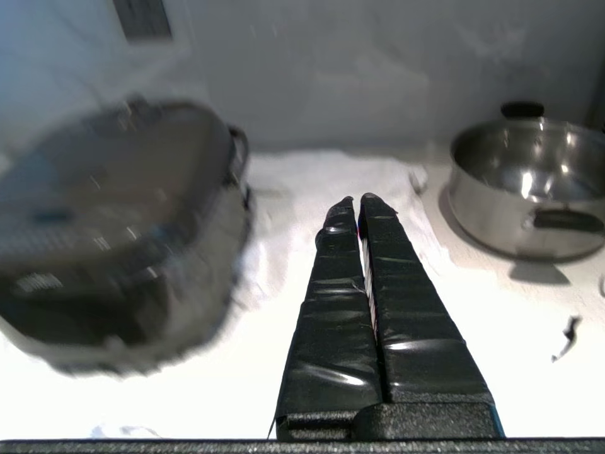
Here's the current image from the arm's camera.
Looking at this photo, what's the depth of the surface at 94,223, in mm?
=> 388 millimeters
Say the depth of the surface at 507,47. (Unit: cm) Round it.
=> 67 centimeters
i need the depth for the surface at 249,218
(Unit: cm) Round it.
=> 68 centimeters
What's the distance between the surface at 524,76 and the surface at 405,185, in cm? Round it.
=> 29 centimeters
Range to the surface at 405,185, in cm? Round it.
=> 71 centimeters
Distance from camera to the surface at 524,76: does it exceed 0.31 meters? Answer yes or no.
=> Yes
